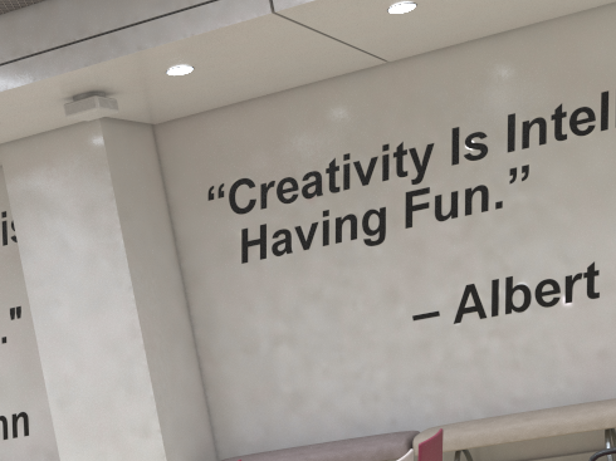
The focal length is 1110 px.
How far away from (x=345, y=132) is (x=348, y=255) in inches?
40.3

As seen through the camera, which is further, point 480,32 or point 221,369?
point 221,369

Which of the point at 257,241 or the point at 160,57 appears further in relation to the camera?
the point at 257,241

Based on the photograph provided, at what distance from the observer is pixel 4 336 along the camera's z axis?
34.8ft

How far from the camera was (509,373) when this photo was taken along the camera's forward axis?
28.9ft

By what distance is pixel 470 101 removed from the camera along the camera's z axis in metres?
8.91

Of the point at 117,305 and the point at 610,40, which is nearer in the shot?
the point at 610,40

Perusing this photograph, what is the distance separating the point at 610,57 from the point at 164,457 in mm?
4739

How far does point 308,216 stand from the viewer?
944 cm

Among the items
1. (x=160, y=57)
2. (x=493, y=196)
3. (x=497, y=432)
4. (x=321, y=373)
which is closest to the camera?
(x=160, y=57)

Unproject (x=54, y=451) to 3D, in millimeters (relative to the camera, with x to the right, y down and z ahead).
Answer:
(-2342, 2054, 10419)

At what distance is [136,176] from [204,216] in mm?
691

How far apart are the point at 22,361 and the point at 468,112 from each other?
478 cm

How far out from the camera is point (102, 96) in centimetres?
826

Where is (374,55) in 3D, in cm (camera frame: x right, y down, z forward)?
(52, -137, 879)

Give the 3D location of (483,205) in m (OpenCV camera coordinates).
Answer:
(1.41, -0.20, 8.88)

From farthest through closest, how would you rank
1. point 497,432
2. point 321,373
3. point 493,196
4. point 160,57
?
point 321,373 > point 493,196 > point 497,432 > point 160,57

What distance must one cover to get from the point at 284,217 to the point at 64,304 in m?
1.96

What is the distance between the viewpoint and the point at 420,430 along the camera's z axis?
9.10 m

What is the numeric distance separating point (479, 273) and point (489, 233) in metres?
0.33

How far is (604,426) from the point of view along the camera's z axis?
7.97 meters

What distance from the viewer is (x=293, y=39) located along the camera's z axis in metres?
7.73

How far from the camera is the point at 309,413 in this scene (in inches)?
373
